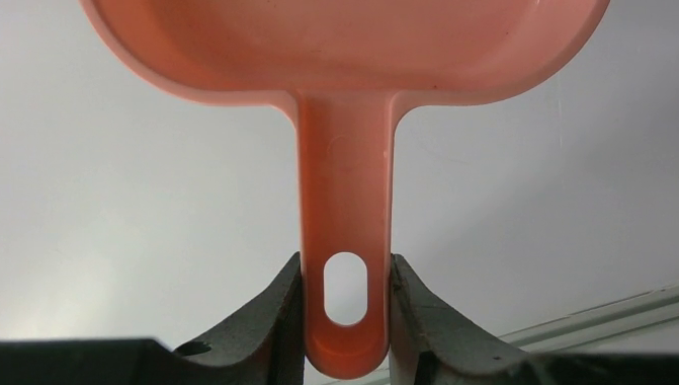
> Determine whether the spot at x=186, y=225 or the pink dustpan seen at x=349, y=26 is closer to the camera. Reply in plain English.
Should be the pink dustpan seen at x=349, y=26.
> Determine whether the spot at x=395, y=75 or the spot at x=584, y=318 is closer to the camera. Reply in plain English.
Should be the spot at x=395, y=75.
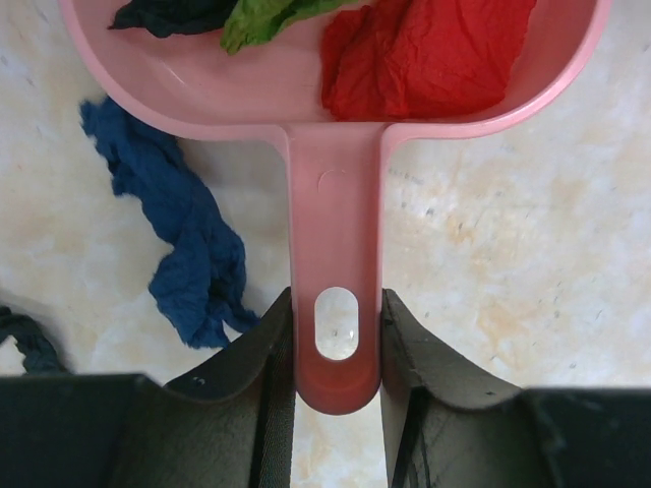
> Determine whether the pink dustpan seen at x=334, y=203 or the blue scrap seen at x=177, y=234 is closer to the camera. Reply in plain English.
Should be the pink dustpan.
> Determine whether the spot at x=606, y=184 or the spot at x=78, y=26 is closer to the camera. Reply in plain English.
Should be the spot at x=78, y=26.
